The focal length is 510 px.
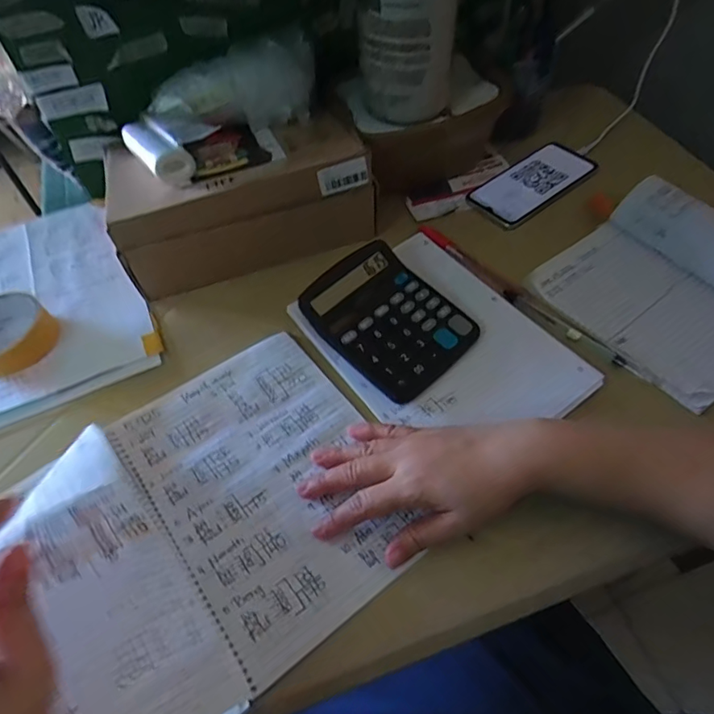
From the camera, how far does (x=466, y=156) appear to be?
0.599 metres

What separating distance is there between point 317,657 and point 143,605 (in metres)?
0.122

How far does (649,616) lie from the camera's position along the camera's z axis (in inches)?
36.30

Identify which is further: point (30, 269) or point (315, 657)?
point (30, 269)

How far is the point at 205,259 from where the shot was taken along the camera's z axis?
0.542m

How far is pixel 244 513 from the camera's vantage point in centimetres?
40.5

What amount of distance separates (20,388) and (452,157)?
515 mm

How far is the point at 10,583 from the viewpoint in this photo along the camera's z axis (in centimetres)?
23.5

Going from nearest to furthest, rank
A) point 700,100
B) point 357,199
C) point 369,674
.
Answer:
point 369,674
point 357,199
point 700,100

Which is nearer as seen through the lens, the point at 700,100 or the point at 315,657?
the point at 315,657

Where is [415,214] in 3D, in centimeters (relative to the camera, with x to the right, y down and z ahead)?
(7.0, -17.1, 61.3)

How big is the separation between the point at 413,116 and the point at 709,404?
0.391 metres

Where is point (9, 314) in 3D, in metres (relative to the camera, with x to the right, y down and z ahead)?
(-0.362, -0.044, 0.530)

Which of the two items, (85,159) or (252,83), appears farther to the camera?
(85,159)

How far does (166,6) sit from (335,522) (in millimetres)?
533

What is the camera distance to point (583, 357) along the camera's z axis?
18.37 inches

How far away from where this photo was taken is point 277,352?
49.0cm

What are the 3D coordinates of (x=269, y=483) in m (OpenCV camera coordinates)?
(-0.072, 0.103, 0.418)

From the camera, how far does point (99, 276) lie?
22.28 inches

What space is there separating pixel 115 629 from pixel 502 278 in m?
0.445

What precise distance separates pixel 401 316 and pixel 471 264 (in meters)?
0.119

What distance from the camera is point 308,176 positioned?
1.638ft

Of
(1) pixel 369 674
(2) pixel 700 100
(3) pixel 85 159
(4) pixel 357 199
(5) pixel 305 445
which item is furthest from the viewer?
(2) pixel 700 100
